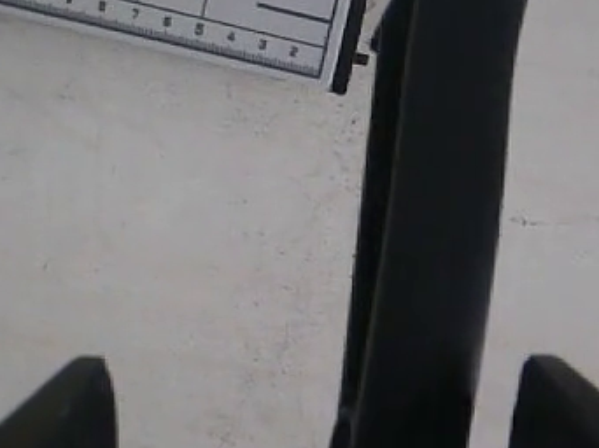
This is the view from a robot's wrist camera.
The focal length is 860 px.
- Using the camera on my hand, how far up or down is the cutter blade at (438, 209) from where I point? Write numbers in words.
- Twenty-two millimetres up
- how far do the fingers have to go forward to get to the cutter blade at (438, 209)
Write numbers in words.
- Twenty-three millimetres
- State the lateral offset of the cutter blade at (438, 209) with respect to the gripper tips. Write numbers in words.
- Nineteen millimetres to the right
